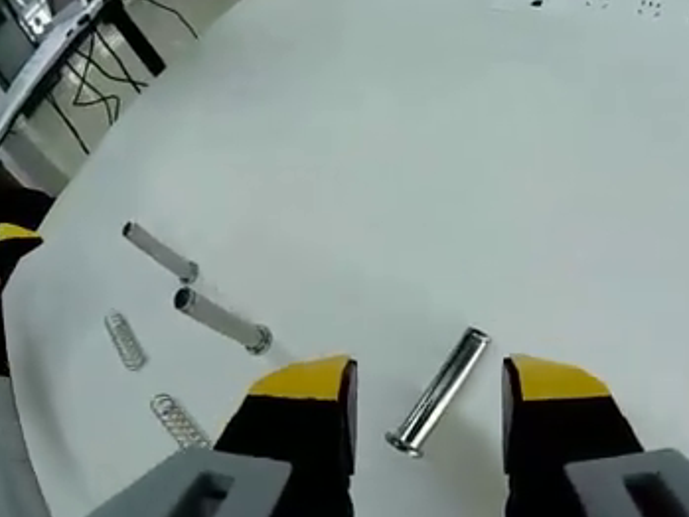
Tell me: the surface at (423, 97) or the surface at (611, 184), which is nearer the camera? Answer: the surface at (611, 184)
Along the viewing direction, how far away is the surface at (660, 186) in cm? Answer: around 15.6 cm
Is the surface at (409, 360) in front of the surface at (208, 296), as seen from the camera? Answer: yep
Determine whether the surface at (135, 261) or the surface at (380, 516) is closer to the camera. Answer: the surface at (380, 516)
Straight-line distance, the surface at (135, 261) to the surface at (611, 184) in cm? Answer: around 34.2 cm
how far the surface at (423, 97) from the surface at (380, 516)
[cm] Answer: around 24.5 cm
